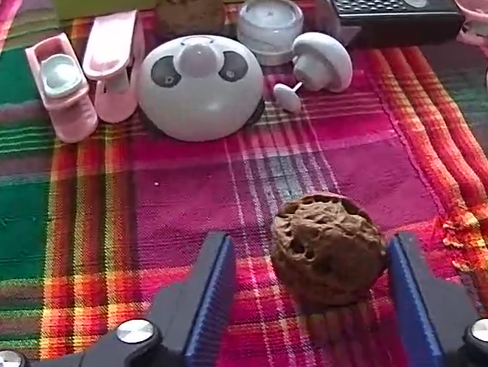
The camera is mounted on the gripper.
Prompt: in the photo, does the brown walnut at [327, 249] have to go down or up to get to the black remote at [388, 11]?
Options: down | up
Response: up

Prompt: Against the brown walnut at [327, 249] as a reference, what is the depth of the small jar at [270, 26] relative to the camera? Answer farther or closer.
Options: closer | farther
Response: farther

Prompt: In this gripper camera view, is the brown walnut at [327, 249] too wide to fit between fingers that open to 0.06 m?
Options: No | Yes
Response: No

